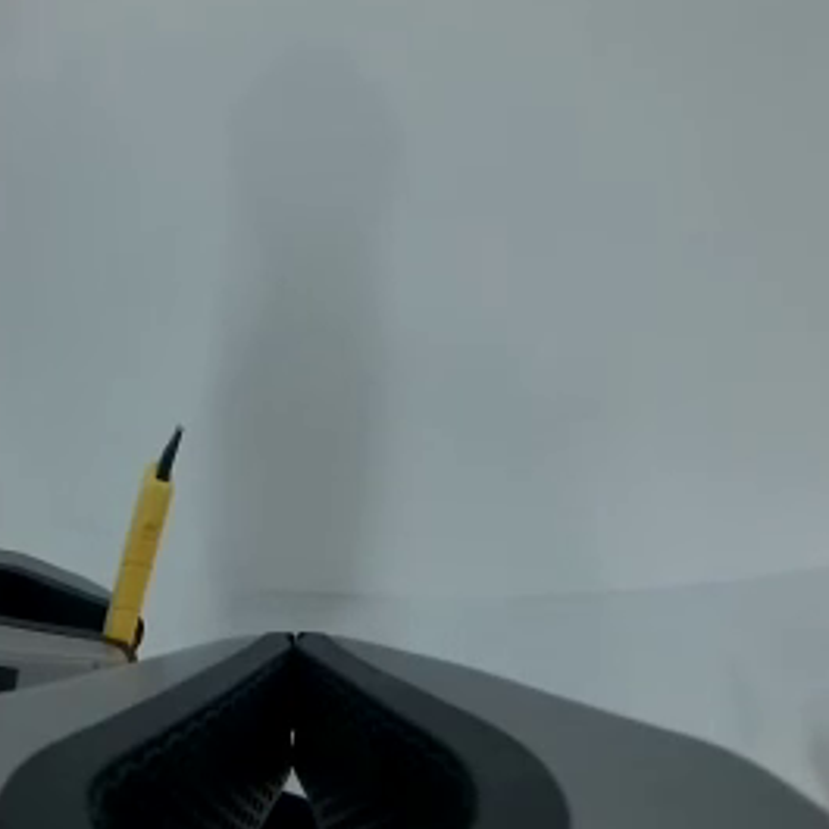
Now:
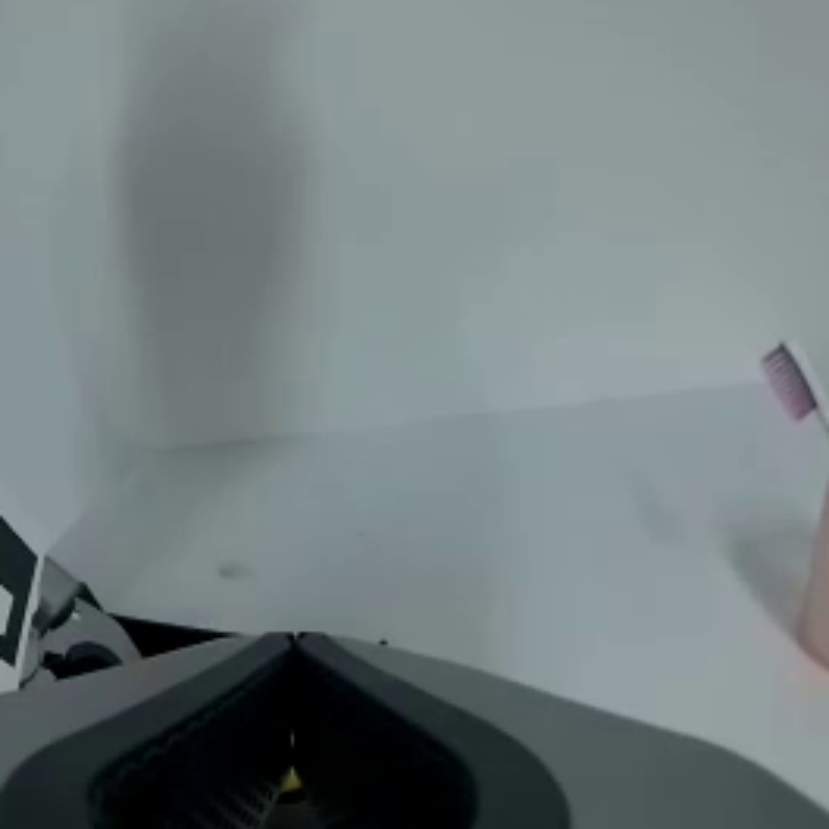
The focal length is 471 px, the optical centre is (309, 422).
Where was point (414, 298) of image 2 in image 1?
[512, 479]
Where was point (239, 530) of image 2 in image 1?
hidden
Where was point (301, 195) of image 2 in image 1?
[412, 379]
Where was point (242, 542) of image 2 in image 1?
hidden
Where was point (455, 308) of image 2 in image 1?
[550, 490]
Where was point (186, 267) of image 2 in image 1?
[298, 430]
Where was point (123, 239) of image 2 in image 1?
[241, 397]
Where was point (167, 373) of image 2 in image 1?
[269, 522]
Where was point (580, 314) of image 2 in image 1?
[668, 500]
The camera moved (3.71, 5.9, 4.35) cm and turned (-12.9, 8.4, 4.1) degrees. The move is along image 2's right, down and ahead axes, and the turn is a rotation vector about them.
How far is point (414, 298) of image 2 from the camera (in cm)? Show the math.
Same point in image 1: (512, 479)
Lens distortion: too large to triangulate
Estimated depth ~ 44.8 cm
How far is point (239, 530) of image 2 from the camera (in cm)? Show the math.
Same point in image 1: hidden, so can't triangulate
Estimated depth ~ 44.3 cm
